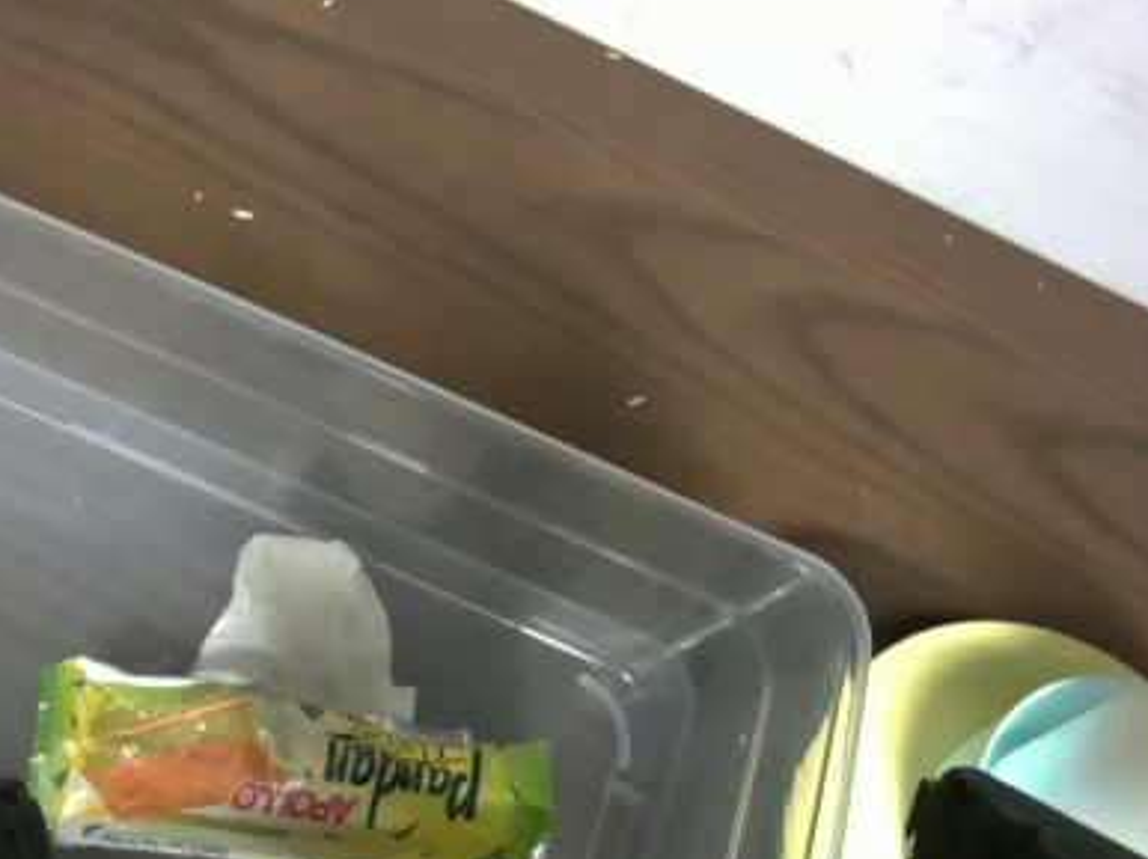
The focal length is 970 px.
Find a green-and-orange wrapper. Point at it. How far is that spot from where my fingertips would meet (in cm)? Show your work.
Where the fingertips would meet: pixel (465, 828), depth ≈ 9.5 cm
Green-and-orange wrapper: pixel (191, 768), depth ≈ 24.1 cm
Ahead = object depth - fingertip depth = 24.1 - 9.5 = 14.6 cm
Right of the fingertips ≈ -7.0 cm
Down from the fingertips ≈ 3.7 cm
Total distance = √(ahead² + right² + down²) = √(14.6² + (-7.0)² + 3.7²) = 16.6 cm
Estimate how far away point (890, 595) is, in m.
0.351
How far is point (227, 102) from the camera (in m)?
0.382
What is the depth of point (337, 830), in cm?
23.8
